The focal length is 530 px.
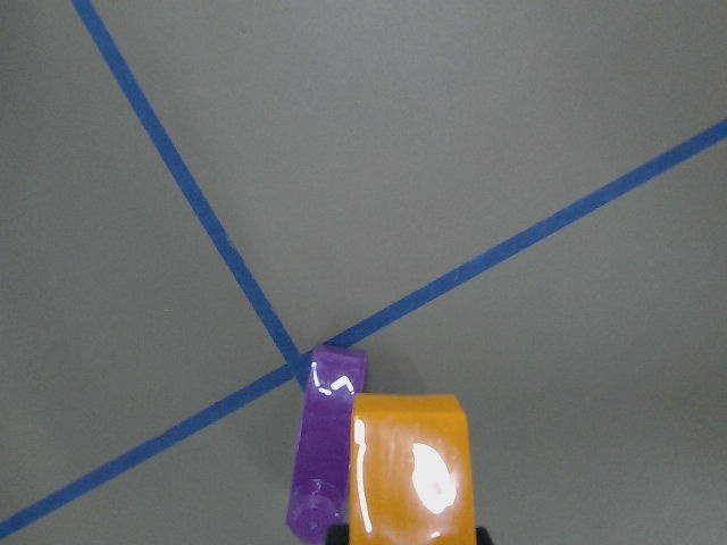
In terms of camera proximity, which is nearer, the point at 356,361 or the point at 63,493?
the point at 356,361

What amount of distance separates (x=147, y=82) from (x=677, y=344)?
0.35 meters

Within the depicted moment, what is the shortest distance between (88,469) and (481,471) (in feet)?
0.79

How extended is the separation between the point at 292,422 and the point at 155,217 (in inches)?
5.81

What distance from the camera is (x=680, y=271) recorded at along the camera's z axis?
1.002 feet

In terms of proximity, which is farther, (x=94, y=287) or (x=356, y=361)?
(x=94, y=287)

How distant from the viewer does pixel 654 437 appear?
312 millimetres

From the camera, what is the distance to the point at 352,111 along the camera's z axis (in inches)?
12.00

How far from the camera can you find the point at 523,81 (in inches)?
11.84

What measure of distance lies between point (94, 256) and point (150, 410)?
0.324ft

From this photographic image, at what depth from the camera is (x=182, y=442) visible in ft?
1.05

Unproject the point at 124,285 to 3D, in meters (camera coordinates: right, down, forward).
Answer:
(-0.144, 0.009, 0.314)

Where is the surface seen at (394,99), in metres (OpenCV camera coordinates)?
(0.017, -0.099, 0.304)

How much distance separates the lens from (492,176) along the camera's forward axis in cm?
30.5

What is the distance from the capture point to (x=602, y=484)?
0.31 meters

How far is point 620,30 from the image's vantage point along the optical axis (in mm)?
297

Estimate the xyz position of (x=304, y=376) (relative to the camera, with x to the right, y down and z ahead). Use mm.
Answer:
(-36, 63, 315)

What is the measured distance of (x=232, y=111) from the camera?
1.005 ft

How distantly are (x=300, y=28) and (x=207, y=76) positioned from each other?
0.06m

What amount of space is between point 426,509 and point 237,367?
0.20 meters
